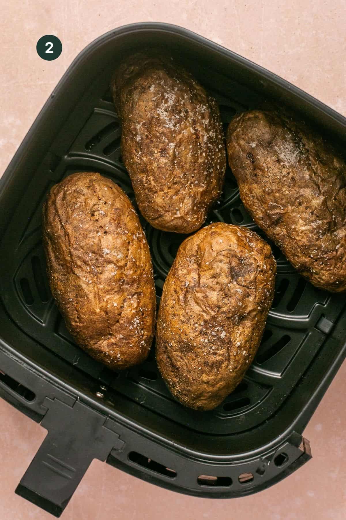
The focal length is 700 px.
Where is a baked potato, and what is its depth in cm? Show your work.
Position in the image: (100, 269)
Endpoints: (75, 174), (125, 367)
Span in pixels = √((125 − 75)² + (367 − 174)²) = 199 px
True span ≈ 12.6 cm
Depth = focal length × true span / span in pixels = 700 × 12.6 / 199 = 44.3 cm
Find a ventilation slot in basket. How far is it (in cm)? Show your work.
Position in the image: (151, 465)
Endpoints: (129, 454), (176, 475)
Span in pixels = √((176 − 129)² + (475 − 454)²) = 51 px
True span ≈ 3.2 cm
Depth = focal length × true span / span in pixels = 700 × 3.2 / 51 = 43.9 cm
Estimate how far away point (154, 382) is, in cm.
47.7
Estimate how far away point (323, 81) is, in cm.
49.8
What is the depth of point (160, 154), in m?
0.438
